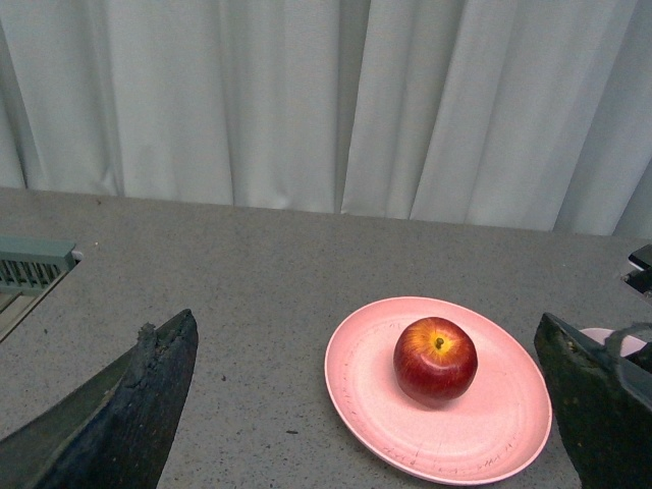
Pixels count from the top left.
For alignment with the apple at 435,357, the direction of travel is right.
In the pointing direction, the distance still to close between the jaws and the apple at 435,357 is 197 mm.
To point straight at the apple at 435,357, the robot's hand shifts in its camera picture down.
